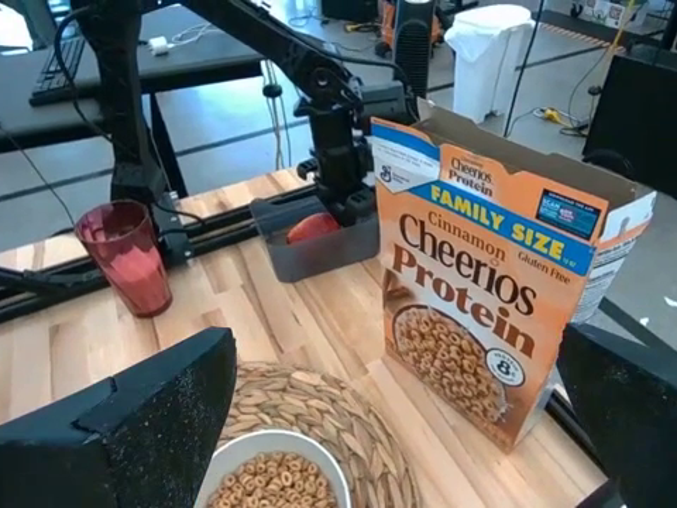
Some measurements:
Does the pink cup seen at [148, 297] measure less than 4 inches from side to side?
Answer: Yes
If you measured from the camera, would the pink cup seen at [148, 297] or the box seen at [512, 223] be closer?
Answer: The box, it seems.
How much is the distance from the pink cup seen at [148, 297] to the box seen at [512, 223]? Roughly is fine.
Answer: Roughly 21 inches in a straight line.
